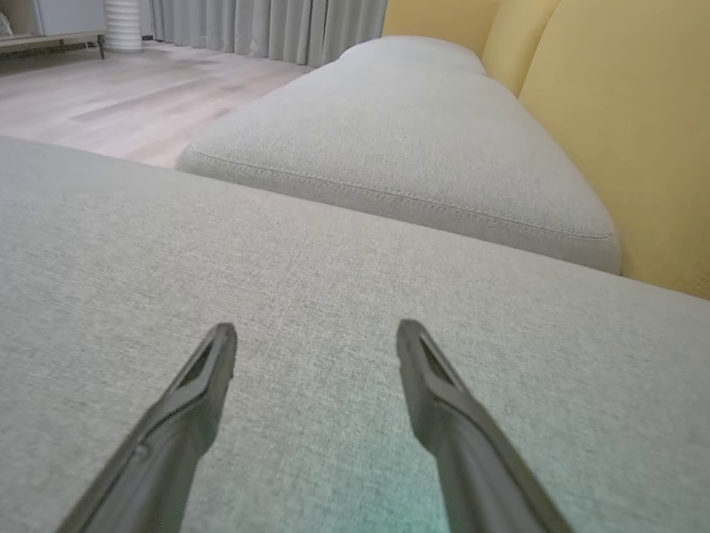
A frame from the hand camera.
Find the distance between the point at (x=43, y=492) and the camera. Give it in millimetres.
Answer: about 92 millimetres
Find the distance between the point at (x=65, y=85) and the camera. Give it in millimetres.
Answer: about 1930 millimetres
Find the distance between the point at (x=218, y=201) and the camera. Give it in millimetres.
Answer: about 267 millimetres
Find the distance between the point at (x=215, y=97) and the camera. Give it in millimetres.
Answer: about 2083 millimetres
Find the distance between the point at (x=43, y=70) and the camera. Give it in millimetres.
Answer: about 2112 millimetres
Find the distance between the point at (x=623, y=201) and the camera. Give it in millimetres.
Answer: about 548 millimetres
